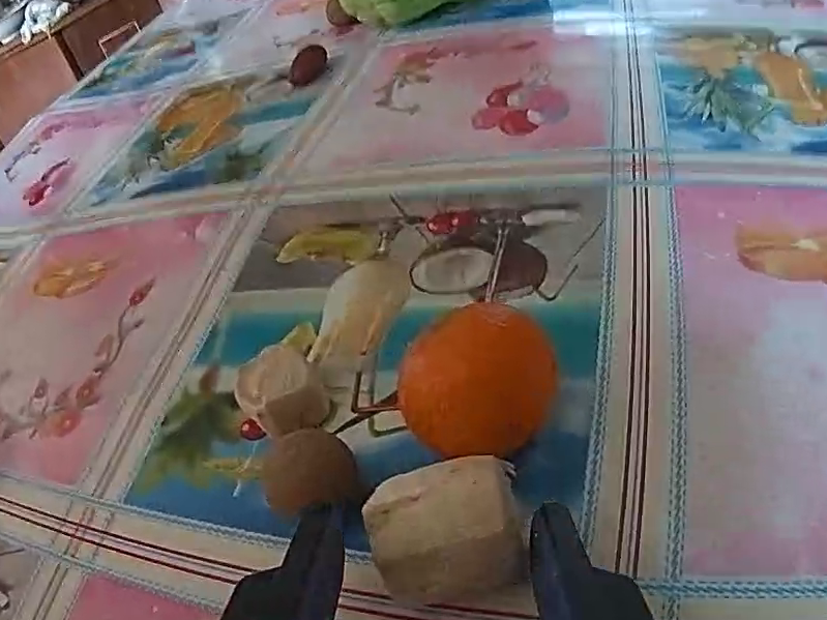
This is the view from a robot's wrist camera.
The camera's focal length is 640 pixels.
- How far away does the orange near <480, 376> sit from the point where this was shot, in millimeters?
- Roughly 126 millimeters from the viewpoint.
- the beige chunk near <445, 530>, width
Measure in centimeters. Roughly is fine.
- Close to 3 centimeters.
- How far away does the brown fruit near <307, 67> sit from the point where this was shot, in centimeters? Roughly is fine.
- The depth is 32 centimeters.
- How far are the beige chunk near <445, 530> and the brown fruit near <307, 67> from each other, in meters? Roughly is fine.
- Roughly 0.28 meters in a straight line.
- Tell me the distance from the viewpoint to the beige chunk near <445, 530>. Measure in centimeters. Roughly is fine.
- Close to 11 centimeters.
